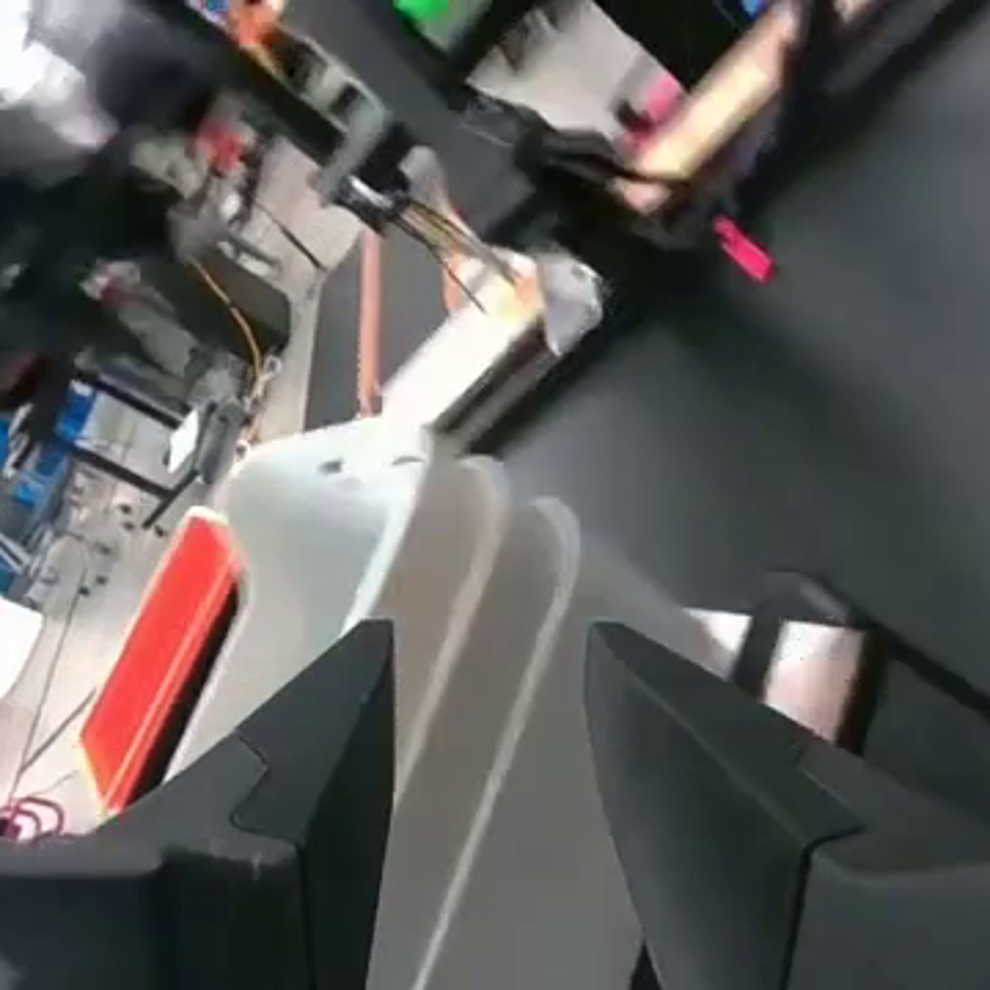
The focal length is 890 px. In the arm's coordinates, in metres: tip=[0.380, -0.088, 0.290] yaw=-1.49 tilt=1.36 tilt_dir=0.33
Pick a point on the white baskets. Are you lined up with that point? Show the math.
White baskets: pixel (422, 562)
Where the gripper would land if it went straight down: right of the image
Offset right in the image ≈ -0.033 m
Offset up in the image ≈ 0.058 m
Image right, in the arm's axes = (cos(yaw), sin(yaw)) = (cos(-1.49), sin(-1.49)) = (0.081, -0.997)
Image up, in the arm's axes = (-sin(yaw), cos(yaw)) = (0.997, 0.081)
Move = offset right × image right + offset up × image up = -0.033 × (0.081, -0.997) + 0.058 × (0.997, 0.081) = (0.055, 0.038) m
New position = tip + move = (0.380, -0.088) + (0.055, 0.038) = (0.435, -0.050) m
Length of the move = √(0.055² + 0.038²) = 0.067 m
Lined up (within 0.02 m)? 0.067 ≥ 0.02, so no
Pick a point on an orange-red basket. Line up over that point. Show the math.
Orange-red basket: pixel (163, 664)
Where the gripper would land if it went straight down: right of the image
Offset right in the image ≈ -0.326 m
Offset up in the image ≈ 0.261 m
Image right, in the arm's axes = (cos(yaw), sin(yaw)) = (cos(-1.49), sin(-1.49)) = (0.081, -0.997)
Image up, in the arm's axes = (-sin(yaw), cos(yaw)) = (0.997, 0.081)
Move = offset right × image right + offset up × image up = -0.326 × (0.081, -0.997) + 0.261 × (0.997, 0.081) = (0.234, 0.346) m
New position = tip + move = (0.380, -0.088) + (0.234, 0.346) = (0.614, 0.258) m
Length of the move = √(0.234² + 0.346²) = 0.418 m
Lined up before moving (within 0.02 m)? 0.418 ≥ 0.02, so no
